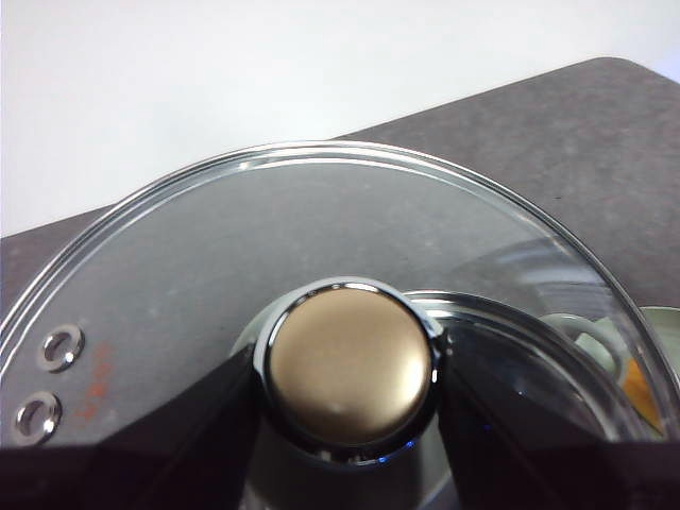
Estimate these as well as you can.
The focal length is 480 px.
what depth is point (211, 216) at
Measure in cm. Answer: Roughly 20.0 centimeters.
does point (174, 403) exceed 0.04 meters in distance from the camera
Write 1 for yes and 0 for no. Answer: 1
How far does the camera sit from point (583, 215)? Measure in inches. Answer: Roughly 24.9 inches.
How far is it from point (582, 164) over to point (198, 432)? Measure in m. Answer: Roughly 0.748 meters.
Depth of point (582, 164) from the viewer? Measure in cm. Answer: Roughly 71.3 centimeters.
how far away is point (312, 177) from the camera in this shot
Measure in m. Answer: Roughly 0.212 meters.
